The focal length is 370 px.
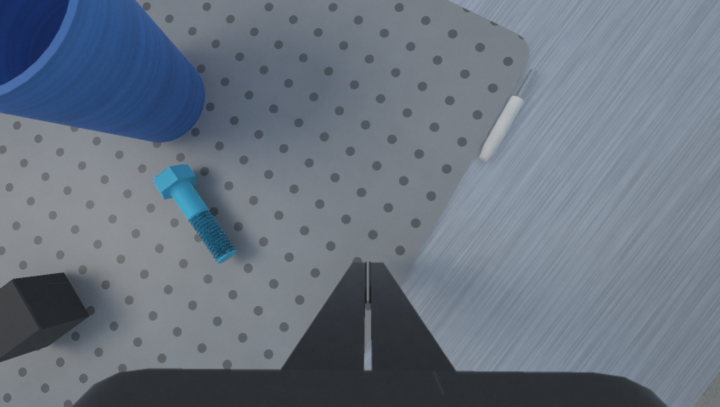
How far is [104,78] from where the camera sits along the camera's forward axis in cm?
13.6

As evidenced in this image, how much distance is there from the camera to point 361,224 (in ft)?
0.66

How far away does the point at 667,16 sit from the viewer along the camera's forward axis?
195 mm

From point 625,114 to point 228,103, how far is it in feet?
0.70

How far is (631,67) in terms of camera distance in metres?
0.20

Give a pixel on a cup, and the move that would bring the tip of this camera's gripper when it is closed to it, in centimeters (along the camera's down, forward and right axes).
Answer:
(96, 69), offset (-7.9, -4.6, -9.7)

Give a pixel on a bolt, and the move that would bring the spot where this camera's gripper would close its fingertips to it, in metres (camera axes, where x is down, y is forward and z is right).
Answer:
[194, 209], offset (-0.028, 0.017, -0.090)

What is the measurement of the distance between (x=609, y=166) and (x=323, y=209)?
0.15 m

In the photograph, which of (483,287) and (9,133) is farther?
(9,133)

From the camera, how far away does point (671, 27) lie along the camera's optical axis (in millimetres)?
195

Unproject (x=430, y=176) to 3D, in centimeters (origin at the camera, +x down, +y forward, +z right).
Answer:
(-1.4, 19.8, 3.8)

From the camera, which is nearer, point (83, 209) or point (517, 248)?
point (517, 248)

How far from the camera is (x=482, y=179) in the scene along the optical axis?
19.8cm

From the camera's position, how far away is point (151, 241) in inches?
8.25

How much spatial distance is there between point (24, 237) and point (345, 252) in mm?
190

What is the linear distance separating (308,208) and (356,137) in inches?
1.84

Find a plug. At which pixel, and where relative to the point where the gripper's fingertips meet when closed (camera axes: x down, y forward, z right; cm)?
[506, 119], offset (-7.5, 1.5, 7.2)

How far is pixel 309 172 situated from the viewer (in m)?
0.20

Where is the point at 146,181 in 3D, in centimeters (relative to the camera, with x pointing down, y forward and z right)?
(-1.3, 21.3, -12.2)

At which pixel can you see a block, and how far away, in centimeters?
(36, 313), 18.3 centimeters
